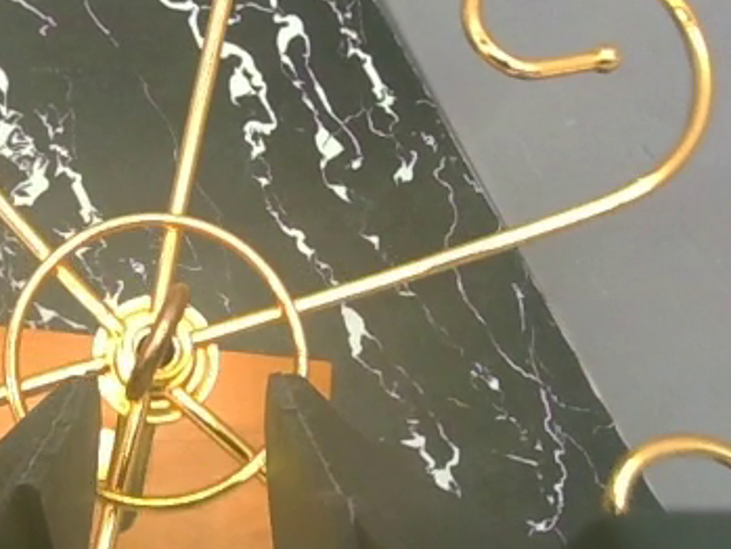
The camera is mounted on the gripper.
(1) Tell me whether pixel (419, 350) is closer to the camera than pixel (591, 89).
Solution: No
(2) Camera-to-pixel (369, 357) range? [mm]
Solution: The camera is 518 mm from pixel (369, 357).
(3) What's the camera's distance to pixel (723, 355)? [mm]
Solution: The depth is 440 mm.
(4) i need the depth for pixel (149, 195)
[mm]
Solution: It's 501 mm away.
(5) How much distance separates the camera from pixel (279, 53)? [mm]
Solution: Roughly 546 mm from the viewpoint.
